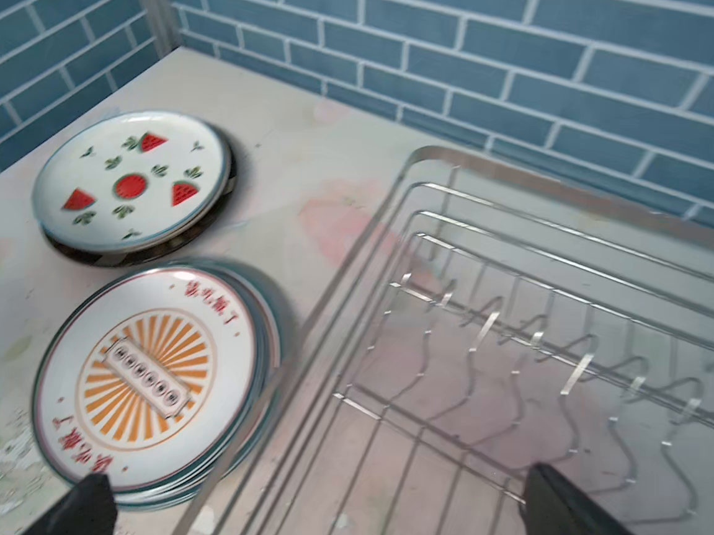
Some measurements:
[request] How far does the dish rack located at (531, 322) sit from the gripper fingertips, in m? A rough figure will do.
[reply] 0.35 m
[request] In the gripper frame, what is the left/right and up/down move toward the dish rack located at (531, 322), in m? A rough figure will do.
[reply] 0.20 m to the right; 0.14 m down
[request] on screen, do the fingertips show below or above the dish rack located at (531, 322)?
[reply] below
